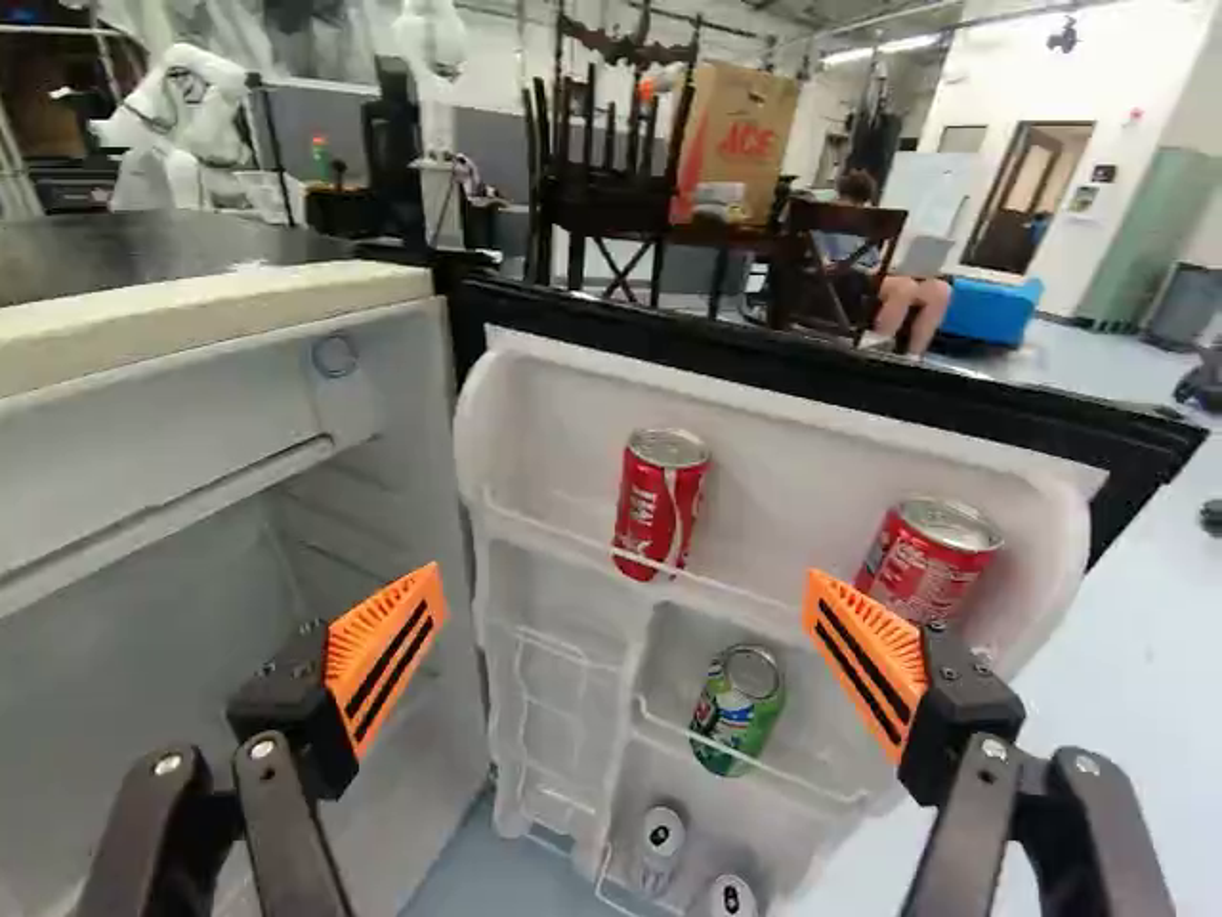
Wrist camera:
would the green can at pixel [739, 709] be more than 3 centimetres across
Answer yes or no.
yes
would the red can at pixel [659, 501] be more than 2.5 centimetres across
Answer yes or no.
yes
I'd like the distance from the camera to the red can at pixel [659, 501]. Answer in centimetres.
Maybe 29.5 centimetres.
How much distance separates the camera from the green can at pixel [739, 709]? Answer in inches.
Looks like 14.3 inches.
